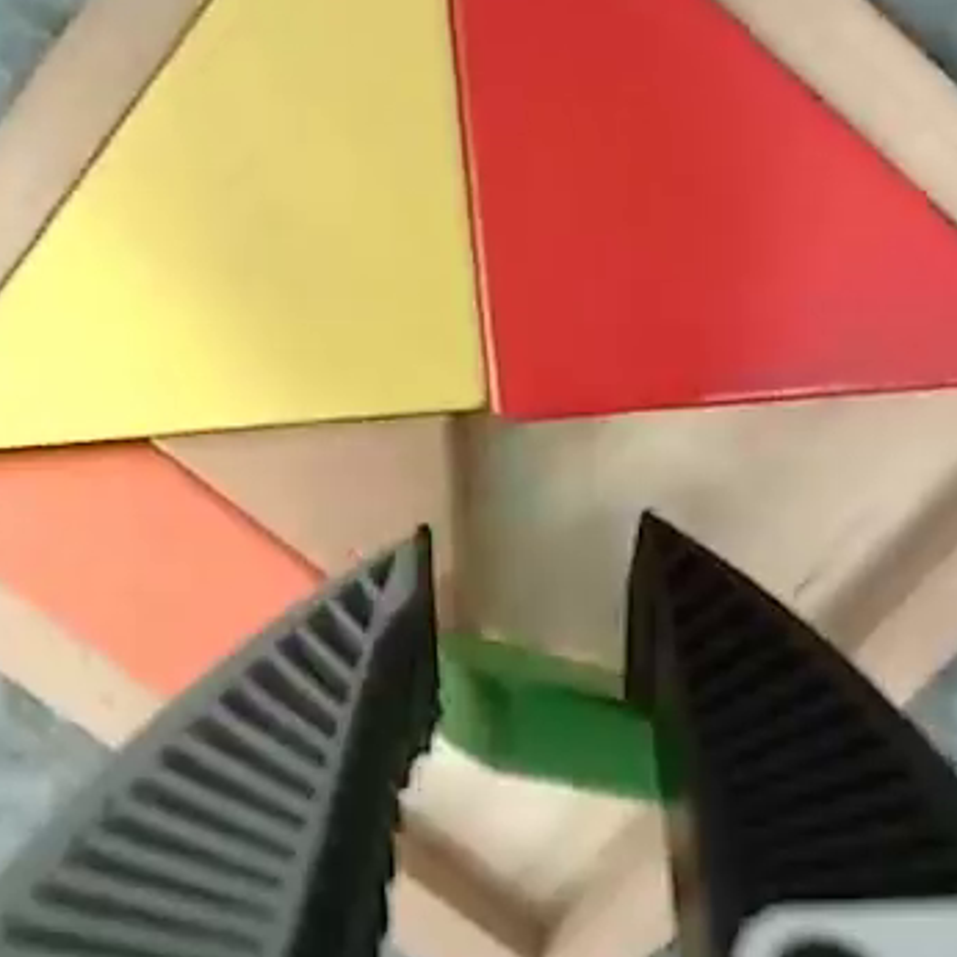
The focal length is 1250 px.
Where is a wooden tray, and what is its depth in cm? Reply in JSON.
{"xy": [894, 515], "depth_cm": 15.0}
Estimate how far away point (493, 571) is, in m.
0.152
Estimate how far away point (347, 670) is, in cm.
10.4
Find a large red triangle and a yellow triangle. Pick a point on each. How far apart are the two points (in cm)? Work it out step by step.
Large red triangle: at (692, 239), depth: about 13.4 cm
Yellow triangle: at (255, 261), depth: about 13.4 cm
Gap across the image: about 4.6 cm
Depth gap = 13.4 - 13.4 = 0.0 cm
Total distance = sqrt(gap across the image^2 + depth gap^2) = sqrt(4.6^2 + 0.0^2) = 4.6 cm
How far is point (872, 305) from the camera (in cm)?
13.7
